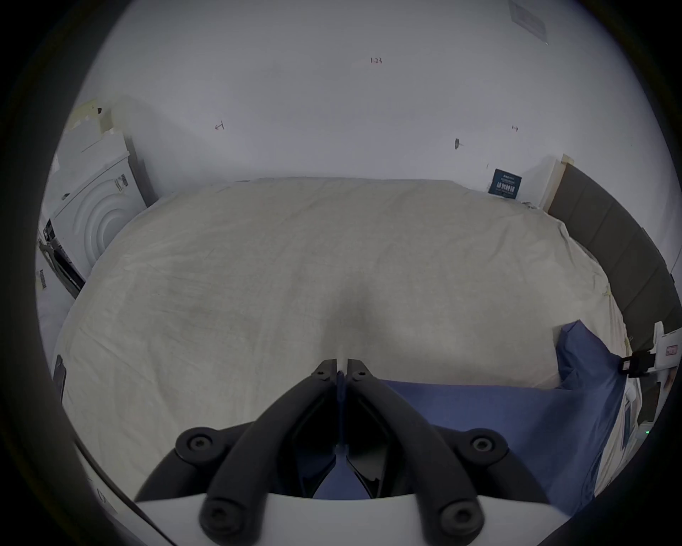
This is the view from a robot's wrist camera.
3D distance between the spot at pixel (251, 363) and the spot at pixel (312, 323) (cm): 10.6
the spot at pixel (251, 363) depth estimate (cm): 24.2
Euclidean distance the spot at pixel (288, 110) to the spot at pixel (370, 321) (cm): 78.0
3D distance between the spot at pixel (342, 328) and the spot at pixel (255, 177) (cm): 80.9
